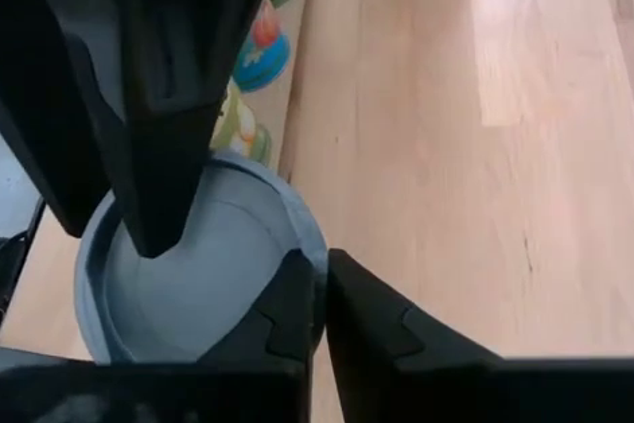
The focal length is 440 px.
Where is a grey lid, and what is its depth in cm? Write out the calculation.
Location: (162, 305)
Endpoints: (77, 304), (312, 218)
Apparent size = √((312 − 77)² + (304 − 218)²) = 250 px
Physical size ≈ 6.1 cm
Distance = focal length × physical size / apparent size = 440 × 6.1 / 250 = 10.7 cm
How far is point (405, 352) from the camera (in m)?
0.06
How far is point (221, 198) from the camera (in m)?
0.12
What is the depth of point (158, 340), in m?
0.11
